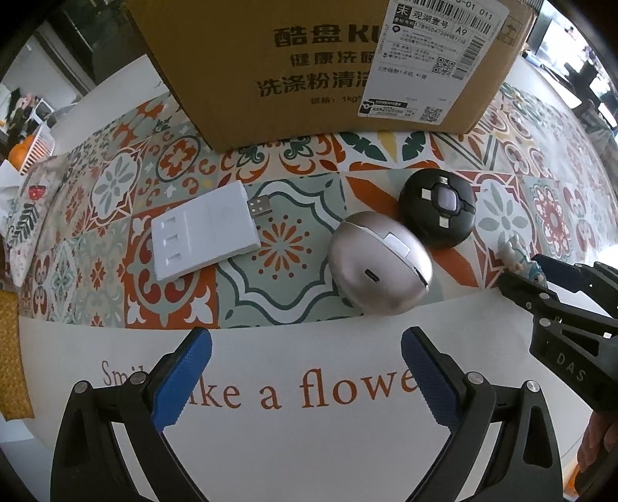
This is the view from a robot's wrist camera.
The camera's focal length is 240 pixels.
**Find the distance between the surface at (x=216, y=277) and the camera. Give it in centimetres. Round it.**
About 15 cm

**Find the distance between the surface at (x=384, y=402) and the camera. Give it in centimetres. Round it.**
About 13 cm

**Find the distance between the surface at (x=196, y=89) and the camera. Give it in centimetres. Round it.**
About 10 cm

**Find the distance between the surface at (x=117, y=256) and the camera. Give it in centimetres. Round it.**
About 16 cm

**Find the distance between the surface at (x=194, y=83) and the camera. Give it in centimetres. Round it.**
About 10 cm

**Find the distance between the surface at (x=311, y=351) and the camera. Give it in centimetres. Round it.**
About 14 cm

